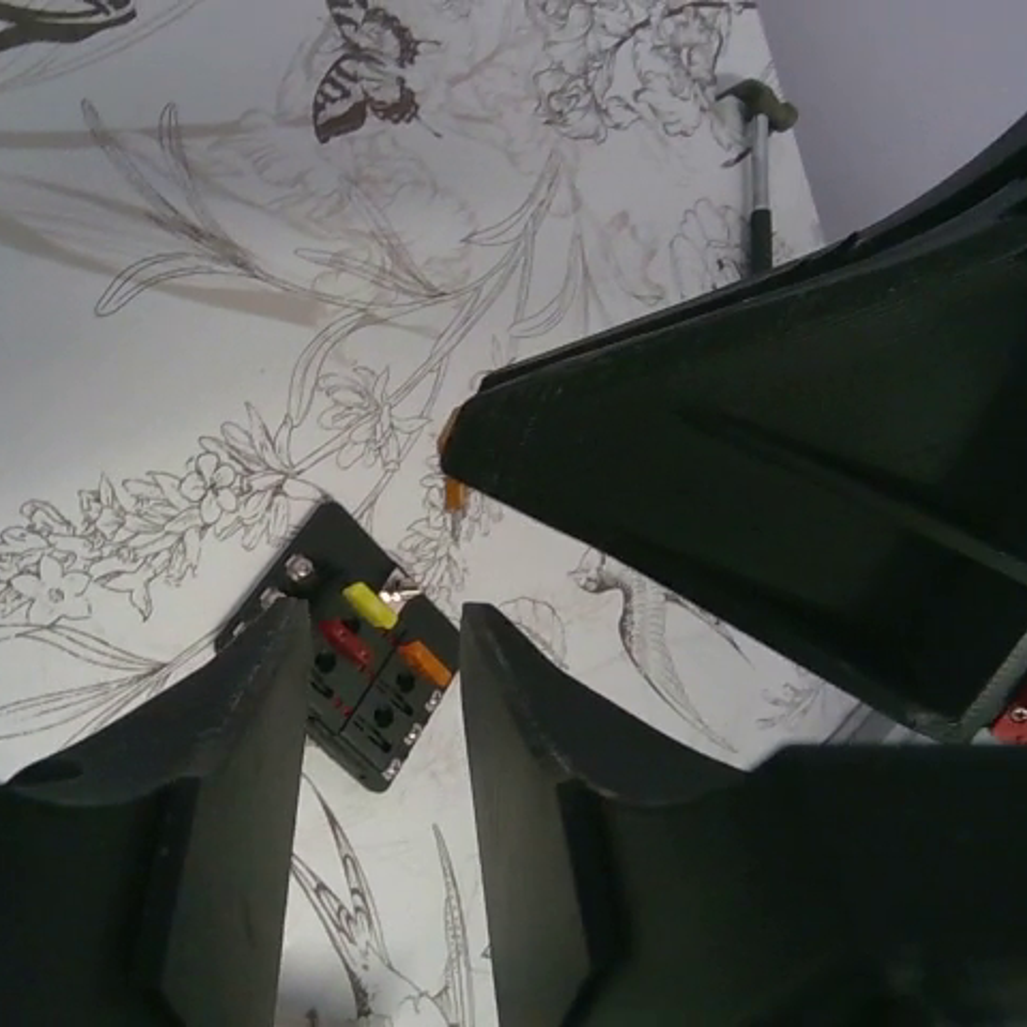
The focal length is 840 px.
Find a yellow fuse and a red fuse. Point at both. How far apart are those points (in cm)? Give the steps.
Yellow fuse: at (364, 600), depth: about 27.9 cm
Red fuse: at (345, 642), depth: about 27.4 cm
Offset in the image plane: about 1.5 cm
Depth offset = 27.9 - 27.4 = 0.5 cm
Straight-line distance = sqrt(offset in the image plane^2 + depth offset^2) = sqrt(1.5^2 + 0.5^2) = 1.6 cm
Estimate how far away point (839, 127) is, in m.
0.56
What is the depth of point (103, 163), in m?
0.27
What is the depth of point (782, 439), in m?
0.12
